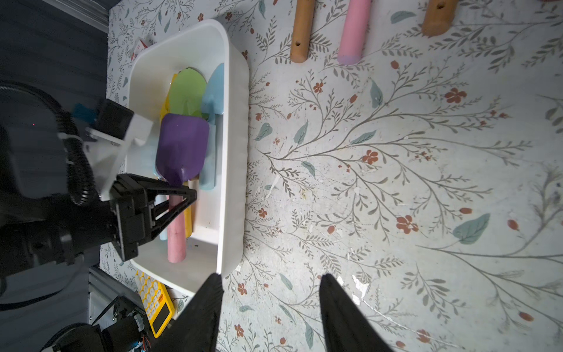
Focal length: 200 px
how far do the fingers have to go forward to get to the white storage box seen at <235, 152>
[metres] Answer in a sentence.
Along where the gripper points, the separation between its tips and the white storage box seen at <235, 152> is 0.182 m.
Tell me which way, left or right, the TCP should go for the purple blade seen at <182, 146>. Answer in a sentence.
To grasp the purple blade seen at <182, 146>, the jaws have to slide left.
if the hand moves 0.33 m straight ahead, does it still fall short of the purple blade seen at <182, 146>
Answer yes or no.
no
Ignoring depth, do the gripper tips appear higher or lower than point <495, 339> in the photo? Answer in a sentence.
The gripper tips are higher in the photo.
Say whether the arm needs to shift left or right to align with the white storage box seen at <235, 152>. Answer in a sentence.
The side of the gripper that the white storage box seen at <235, 152> is on is the left.
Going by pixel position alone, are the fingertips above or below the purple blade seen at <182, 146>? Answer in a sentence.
The fingertips appear below the purple blade seen at <182, 146> in the photo.
